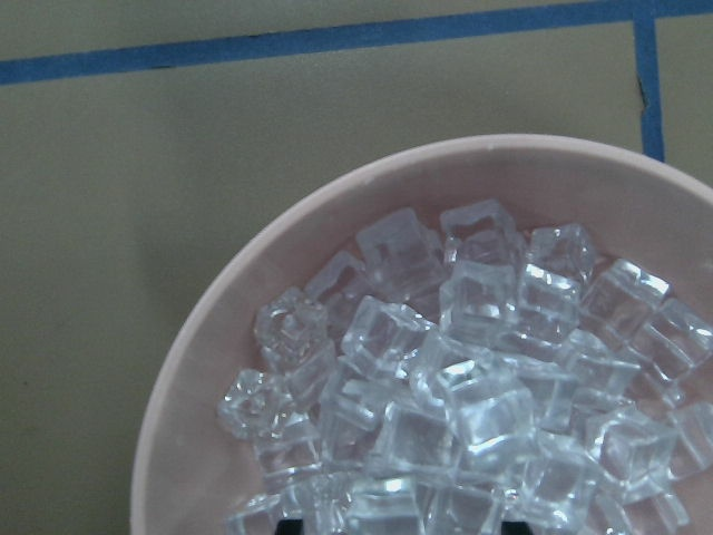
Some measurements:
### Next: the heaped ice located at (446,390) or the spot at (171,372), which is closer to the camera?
The spot at (171,372) is nearer the lens.

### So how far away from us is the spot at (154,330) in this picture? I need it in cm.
That's 22.7 cm.

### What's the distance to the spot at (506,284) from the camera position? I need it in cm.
That's 17.4 cm.

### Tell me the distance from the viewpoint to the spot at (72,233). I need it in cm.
It's roughly 22.3 cm from the lens.

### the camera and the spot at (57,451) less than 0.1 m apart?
No.

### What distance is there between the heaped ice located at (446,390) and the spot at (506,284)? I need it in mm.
Around 42 mm, point to point.

